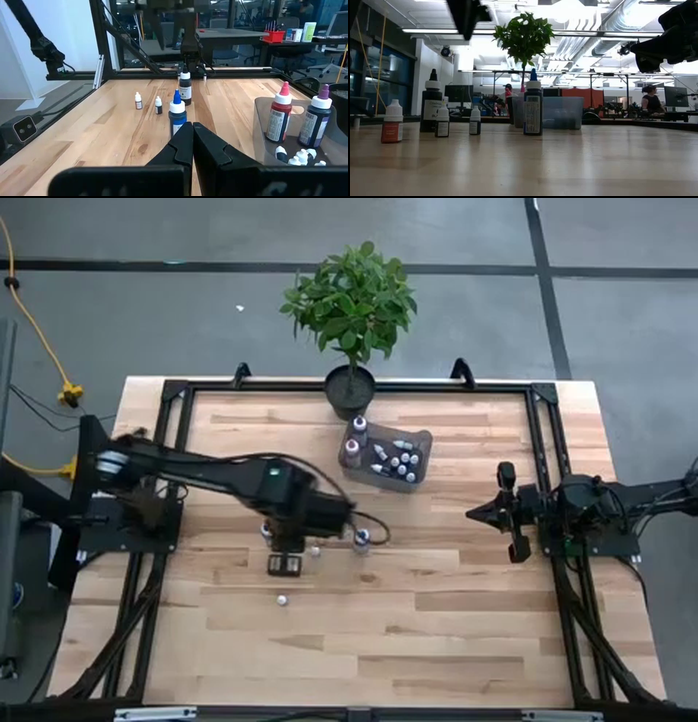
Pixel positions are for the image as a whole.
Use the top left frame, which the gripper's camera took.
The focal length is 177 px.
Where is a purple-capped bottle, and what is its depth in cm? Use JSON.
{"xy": [317, 120], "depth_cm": 30.9}
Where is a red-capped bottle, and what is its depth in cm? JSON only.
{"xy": [280, 117], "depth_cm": 33.2}
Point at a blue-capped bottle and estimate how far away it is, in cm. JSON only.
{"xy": [176, 117], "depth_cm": 31.5}
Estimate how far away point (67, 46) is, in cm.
313.9
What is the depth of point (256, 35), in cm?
104.2
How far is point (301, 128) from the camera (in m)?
0.342
